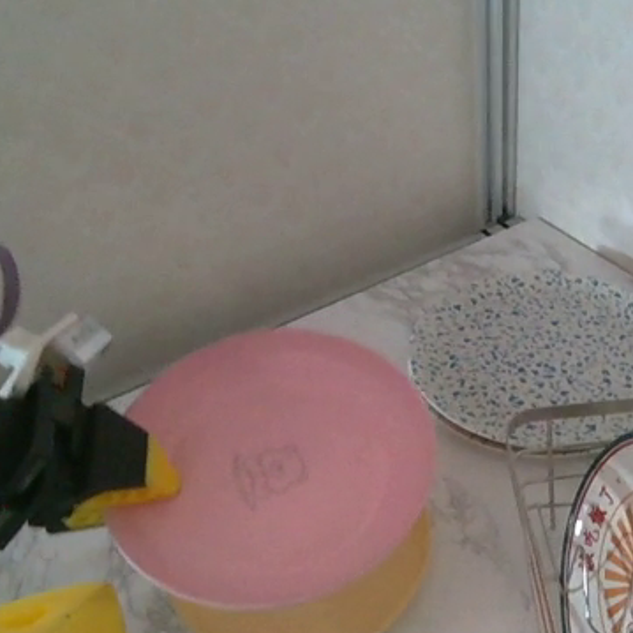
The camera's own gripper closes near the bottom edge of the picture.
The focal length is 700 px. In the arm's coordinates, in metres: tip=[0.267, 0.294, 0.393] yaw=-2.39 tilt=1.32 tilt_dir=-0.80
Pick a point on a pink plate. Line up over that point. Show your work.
Pink plate: at (297, 436)
Where the gripper would land: below the image
Gap right in the image ~ -0.083 m
Gap up in the image ~ 0.264 m
Image right, in the arm's axes = (cos(yaw), sin(yaw)) = (cos(-2.39), sin(-2.39)) = (-0.731, -0.683)
Image up, in the arm's axes = (-sin(yaw), cos(yaw)) = (0.683, -0.731)
Move = gap right * image right + gap up * image up = -0.083 * (-0.731, -0.683) + 0.264 * (0.683, -0.731) = (0.241, -0.136) m
Target = tip + move = (0.267, 0.294) + (0.241, -0.136) = (0.508, 0.158) m
Distance to move = sqrt(0.241**2 + (-0.136)**2) = 0.277 m
Lined up before the move (within 0.02 m)? 0.277 >= 0.02, so no
